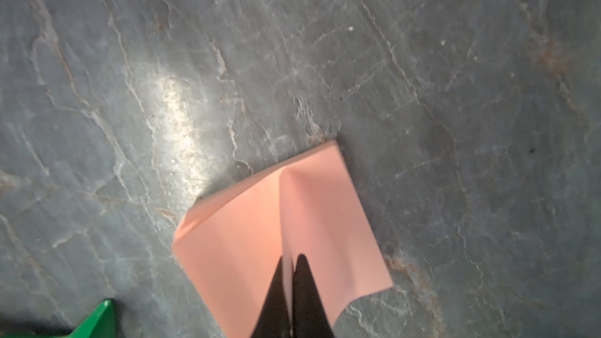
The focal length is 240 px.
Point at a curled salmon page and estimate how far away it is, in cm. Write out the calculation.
Location: (227, 228)
Opposite edges: (198, 292), (366, 218)
Size in the image = sqrt((366 - 198)^2 + (292 - 218)^2) = 184 px
Actual size: about 9.7 cm
Depth = focal length * actual size / size in the image = 240 * 9.7 / 184 = 12.7 cm
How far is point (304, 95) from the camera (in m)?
0.106
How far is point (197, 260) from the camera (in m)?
0.124
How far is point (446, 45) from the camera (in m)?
0.101
